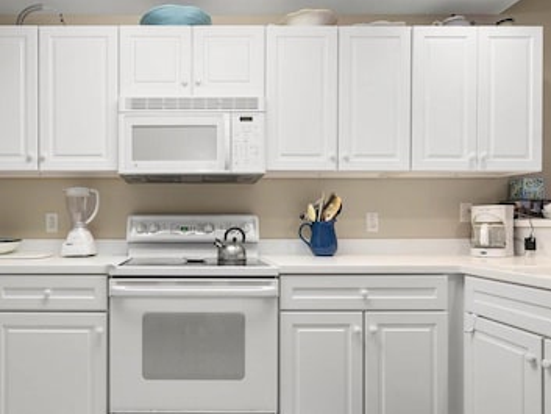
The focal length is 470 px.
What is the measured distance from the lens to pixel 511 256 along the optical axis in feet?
9.50

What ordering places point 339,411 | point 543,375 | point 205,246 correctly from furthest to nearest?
point 205,246 → point 339,411 → point 543,375

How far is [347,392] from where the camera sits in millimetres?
2282

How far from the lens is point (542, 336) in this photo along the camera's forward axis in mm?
1858

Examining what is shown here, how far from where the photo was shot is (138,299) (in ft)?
6.84

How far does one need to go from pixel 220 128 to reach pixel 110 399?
143 cm

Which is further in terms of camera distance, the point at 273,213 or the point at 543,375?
the point at 273,213

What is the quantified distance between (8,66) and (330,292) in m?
2.03

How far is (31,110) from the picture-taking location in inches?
93.0

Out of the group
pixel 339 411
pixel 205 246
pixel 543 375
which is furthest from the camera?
pixel 205 246

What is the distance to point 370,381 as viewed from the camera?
230cm

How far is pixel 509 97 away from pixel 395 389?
1.67 meters

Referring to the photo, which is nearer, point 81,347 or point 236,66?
point 81,347

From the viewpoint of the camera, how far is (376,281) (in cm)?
235

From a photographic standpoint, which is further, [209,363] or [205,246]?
[205,246]

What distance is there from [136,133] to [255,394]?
1.41 metres

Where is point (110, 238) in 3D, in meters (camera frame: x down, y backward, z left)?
(0.19, -2.72, 1.00)

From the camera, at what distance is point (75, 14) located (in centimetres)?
273

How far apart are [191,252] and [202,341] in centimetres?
70

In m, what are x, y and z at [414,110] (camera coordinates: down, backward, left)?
(-0.51, -2.76, -0.72)

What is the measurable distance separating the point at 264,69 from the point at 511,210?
5.14ft

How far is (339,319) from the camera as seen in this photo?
2.30 m

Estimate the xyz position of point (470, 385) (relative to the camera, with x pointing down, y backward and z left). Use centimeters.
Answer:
(80, -229, -85)
